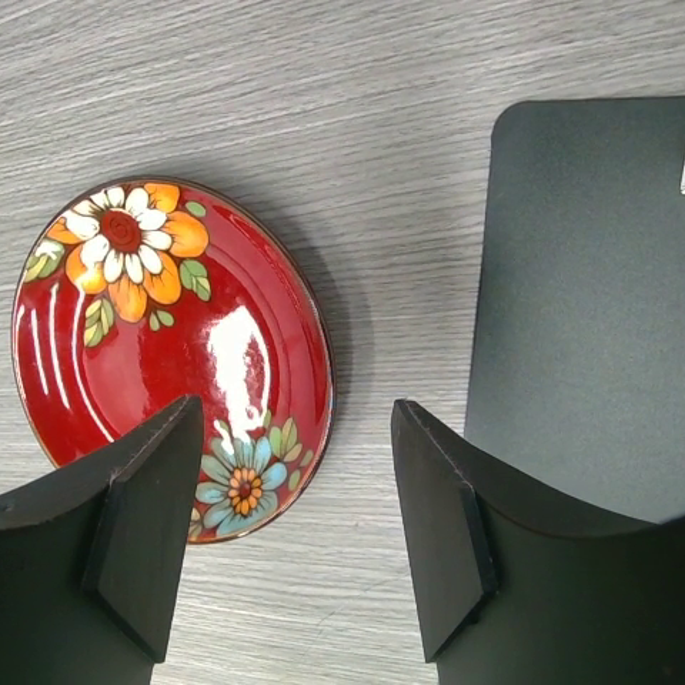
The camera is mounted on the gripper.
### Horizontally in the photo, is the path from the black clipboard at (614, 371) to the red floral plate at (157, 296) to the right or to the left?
left

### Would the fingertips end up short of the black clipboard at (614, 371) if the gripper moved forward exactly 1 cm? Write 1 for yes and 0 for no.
1

